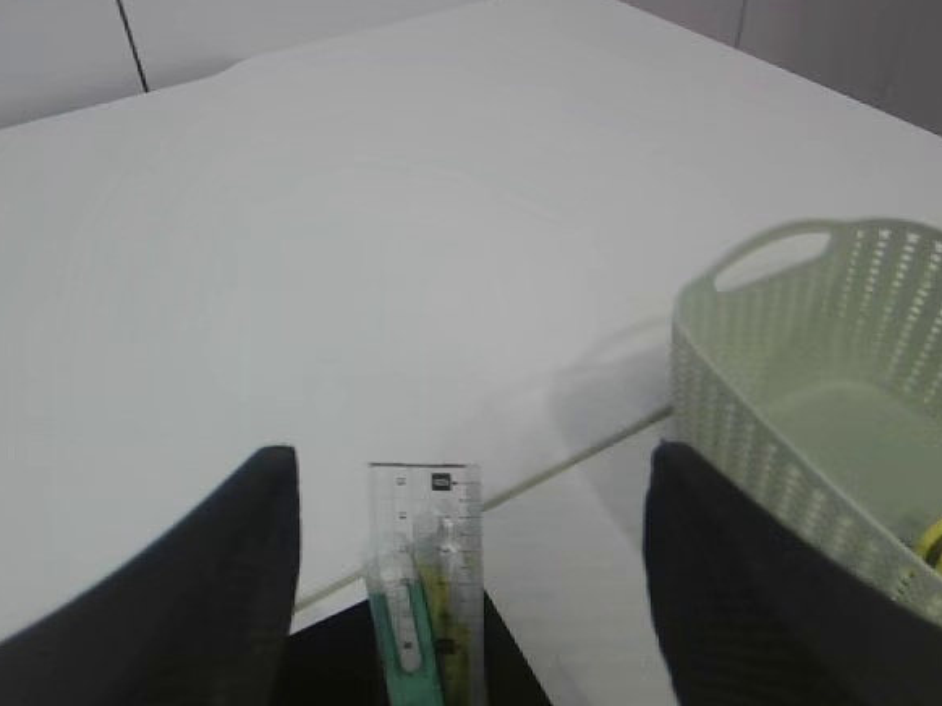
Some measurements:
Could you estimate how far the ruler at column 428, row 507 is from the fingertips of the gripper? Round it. 9 cm
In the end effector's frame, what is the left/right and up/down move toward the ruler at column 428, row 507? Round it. left by 1 cm and down by 5 cm
